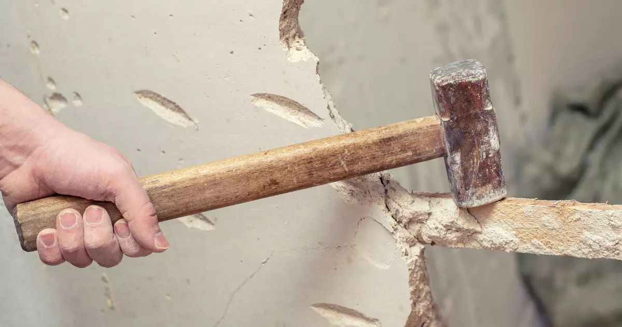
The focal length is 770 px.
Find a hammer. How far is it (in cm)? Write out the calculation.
Pixel: (326, 161)
Edges: (16, 224), (494, 127)
Span in pixels = √((494 − 16)² + (224 − 127)²) = 488 px
Real span ≈ 35.8 cm
Distance from the camera = focal length × real span ÷ span in pixels = 770 × 35.8 ÷ 488 = 56.5 cm
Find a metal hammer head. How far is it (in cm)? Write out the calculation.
Pixel: (468, 133)
Edges: (456, 62), (482, 204)
Span in pixels = √((482 − 456)² + (204 − 62)²) = 144 px
Real span ≈ 10.5 cm
Distance from the camera = focal length × real span ÷ span in pixels = 770 × 10.5 ÷ 144 = 56.1 cm
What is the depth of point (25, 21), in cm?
73.2
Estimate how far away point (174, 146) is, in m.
0.71
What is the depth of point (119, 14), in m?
0.68
